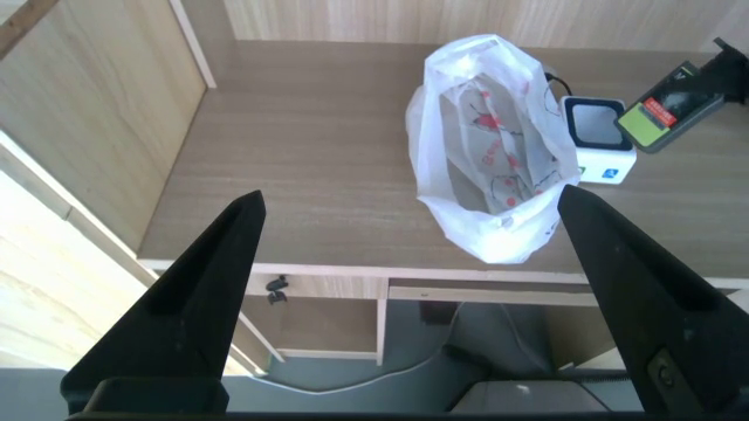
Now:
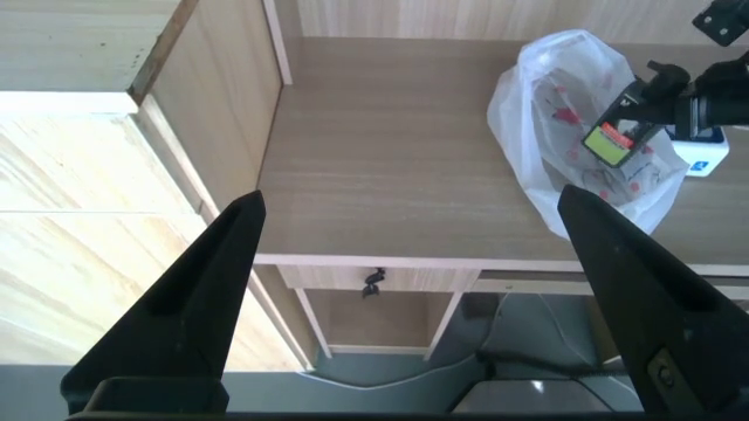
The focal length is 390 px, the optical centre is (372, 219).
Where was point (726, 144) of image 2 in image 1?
[633, 151]
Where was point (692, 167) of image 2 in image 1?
[603, 175]
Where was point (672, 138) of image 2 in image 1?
[578, 145]
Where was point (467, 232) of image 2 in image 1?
[368, 239]
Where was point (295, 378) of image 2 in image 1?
[248, 382]
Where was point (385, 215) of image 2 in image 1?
[287, 221]
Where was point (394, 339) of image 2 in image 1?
[345, 344]
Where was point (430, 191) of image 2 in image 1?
[337, 197]
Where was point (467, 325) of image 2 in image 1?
[425, 331]
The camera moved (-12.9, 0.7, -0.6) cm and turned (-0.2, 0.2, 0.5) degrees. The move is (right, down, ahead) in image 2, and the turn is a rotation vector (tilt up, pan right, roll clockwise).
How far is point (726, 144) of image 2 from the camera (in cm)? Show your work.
Match in image 1: (633, 151)
Lens distortion: small
With the camera's turn undone = (633, 151) rotated by (0.2, -0.2, -0.5) degrees = (631, 147)
Disparity in x = 631 - 726 = -95 px
Pixels from centre = 631 - 372 = 259 px
Depth = (focal length * move right - pixels from centre * move ahead) / disparity = (390 * (-12.9) - 259 * (-0.6)) / (-95) = (-5031 - (-155.4)) / (-95) = -4875.6 / (-95) = 51.3 cm
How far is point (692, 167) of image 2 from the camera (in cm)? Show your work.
Match in image 1: (603, 175)
Lens distortion: small
With the camera's turn undone = (603, 175) rotated by (0.2, -0.2, -0.5) degrees = (601, 172)
Disparity in x = 601 - 692 = -91 px
Pixels from centre = 601 - 372 = 229 px
Depth = (focal length * move right - pixels from centre * move ahead) / disparity = (390 * (-12.9) - 229 * (-0.6)) / (-91) = (-5031 - (-137.4)) / (-91) = -4893.6 / (-91) = 53.8 cm
